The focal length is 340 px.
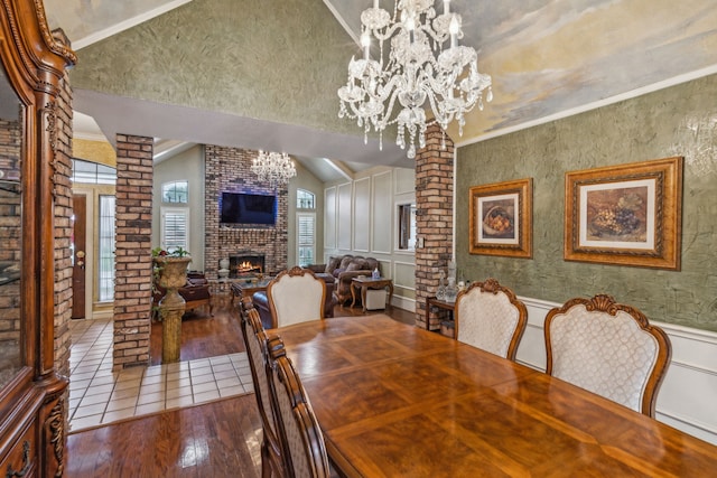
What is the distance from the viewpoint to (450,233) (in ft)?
12.8

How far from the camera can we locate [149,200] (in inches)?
131

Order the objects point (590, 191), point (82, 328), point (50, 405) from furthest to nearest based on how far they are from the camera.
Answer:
point (82, 328) → point (590, 191) → point (50, 405)

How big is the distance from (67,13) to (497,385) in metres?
3.14

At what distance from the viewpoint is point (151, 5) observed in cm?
243

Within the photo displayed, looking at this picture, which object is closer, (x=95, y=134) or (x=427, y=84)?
(x=427, y=84)

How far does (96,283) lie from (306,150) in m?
4.02

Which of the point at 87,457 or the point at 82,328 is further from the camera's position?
the point at 82,328

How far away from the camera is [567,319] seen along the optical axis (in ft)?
5.73

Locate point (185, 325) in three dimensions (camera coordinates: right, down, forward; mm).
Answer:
(-2585, 1288, 5055)

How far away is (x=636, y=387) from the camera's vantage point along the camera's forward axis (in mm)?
1424

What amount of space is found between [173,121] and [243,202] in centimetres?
544

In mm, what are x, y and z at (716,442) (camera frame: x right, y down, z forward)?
(2169, 1235, 2051)

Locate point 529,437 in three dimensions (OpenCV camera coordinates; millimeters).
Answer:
(520, 603, 1029)

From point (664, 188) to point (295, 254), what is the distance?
8103mm

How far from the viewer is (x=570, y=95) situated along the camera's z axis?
2.63m

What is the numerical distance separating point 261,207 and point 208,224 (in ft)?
4.33

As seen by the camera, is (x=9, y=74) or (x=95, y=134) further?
(x=95, y=134)

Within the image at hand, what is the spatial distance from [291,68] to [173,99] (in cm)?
103

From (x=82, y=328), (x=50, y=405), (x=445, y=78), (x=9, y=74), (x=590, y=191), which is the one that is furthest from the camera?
(x=82, y=328)

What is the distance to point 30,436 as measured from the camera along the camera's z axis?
1060mm

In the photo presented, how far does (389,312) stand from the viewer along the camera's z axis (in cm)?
601

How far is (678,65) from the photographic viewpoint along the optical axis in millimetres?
2084
